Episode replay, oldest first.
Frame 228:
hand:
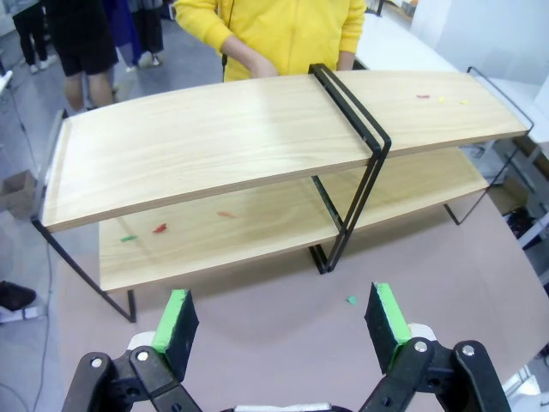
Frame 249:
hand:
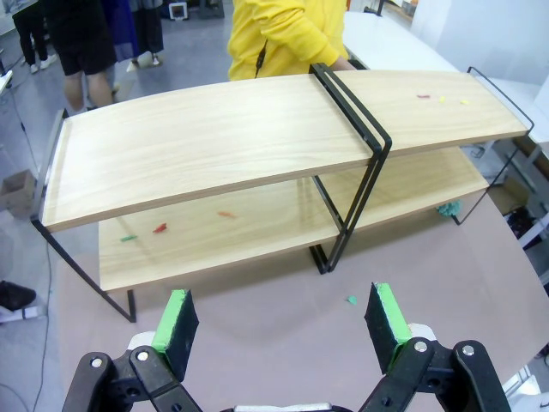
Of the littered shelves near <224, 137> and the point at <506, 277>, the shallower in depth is the littered shelves near <224, 137>.
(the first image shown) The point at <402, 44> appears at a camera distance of 1376 millimetres.
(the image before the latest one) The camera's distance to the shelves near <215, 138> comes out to 362 millimetres.
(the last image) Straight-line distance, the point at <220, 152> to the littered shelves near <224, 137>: 26 millimetres.
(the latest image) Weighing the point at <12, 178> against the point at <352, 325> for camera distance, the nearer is the point at <352, 325>.
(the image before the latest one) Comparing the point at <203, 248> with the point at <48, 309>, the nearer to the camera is the point at <203, 248>.
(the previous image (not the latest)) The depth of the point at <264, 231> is 505 millimetres.
